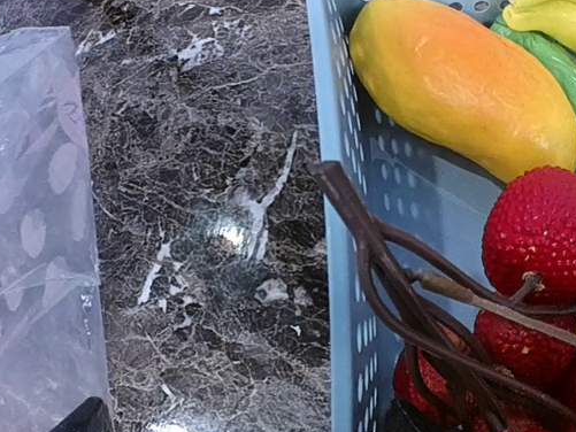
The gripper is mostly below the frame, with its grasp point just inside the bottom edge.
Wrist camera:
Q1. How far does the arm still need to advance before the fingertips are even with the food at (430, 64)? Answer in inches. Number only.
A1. 3.4

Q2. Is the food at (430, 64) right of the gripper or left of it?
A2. right

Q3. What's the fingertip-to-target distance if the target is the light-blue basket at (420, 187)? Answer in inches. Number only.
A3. 5.2

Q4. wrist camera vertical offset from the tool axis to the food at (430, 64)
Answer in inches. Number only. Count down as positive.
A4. -3.4

